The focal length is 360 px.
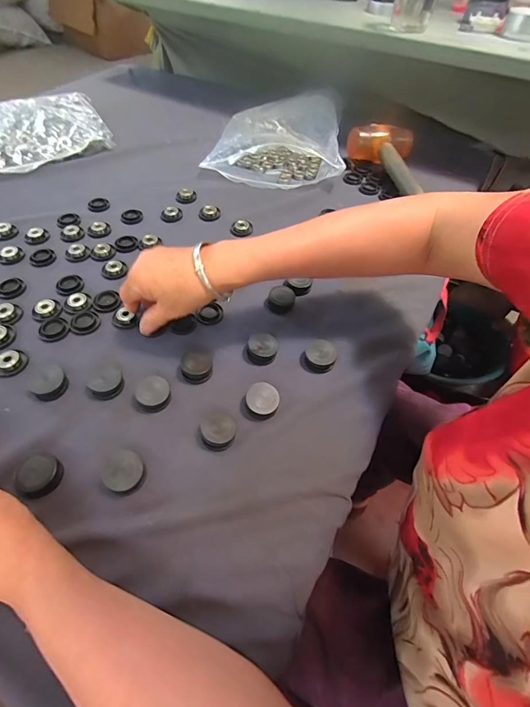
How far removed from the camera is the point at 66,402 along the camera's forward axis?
360 millimetres

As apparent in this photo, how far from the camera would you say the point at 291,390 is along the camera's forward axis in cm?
38.3

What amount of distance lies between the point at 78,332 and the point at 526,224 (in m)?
0.426

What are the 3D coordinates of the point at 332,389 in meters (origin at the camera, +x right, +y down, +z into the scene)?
(0.069, 0.036, 0.387)

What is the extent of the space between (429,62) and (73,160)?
2.041 feet

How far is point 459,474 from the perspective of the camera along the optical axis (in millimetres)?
273

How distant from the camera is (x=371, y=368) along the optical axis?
0.404 metres

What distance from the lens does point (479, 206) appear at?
30.4 centimetres

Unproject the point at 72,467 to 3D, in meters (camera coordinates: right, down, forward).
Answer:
(-0.172, 0.100, 0.324)

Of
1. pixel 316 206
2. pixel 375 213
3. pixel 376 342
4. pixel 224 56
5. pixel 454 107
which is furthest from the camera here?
pixel 224 56

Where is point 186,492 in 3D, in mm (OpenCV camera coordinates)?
(-67, 116, 314)

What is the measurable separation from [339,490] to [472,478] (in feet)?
0.357

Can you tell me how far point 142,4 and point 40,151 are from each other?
44.6 cm

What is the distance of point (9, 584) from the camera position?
9.19 inches

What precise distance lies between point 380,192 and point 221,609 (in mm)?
610

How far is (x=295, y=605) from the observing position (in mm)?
285

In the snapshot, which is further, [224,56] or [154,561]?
[224,56]

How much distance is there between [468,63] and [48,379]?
29.12 inches

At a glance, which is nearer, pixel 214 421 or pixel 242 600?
pixel 242 600

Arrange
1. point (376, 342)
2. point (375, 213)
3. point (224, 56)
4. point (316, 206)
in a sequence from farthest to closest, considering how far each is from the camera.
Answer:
point (224, 56), point (316, 206), point (376, 342), point (375, 213)

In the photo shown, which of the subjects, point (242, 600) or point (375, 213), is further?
point (375, 213)

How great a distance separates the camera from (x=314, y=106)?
25.18 inches

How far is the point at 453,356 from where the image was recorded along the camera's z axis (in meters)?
0.862
